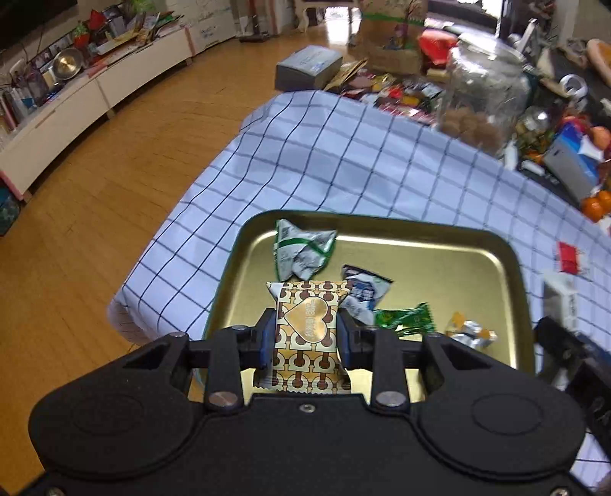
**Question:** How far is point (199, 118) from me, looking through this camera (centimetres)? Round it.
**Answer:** 107 centimetres.

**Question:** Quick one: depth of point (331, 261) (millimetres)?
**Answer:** 297 millimetres.

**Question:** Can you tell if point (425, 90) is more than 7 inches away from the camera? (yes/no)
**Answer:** Yes.

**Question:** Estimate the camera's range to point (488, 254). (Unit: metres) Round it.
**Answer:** 0.28 metres.

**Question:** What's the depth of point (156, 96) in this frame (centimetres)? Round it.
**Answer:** 131 centimetres.

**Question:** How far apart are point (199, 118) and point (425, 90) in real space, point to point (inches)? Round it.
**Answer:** 39 inches.

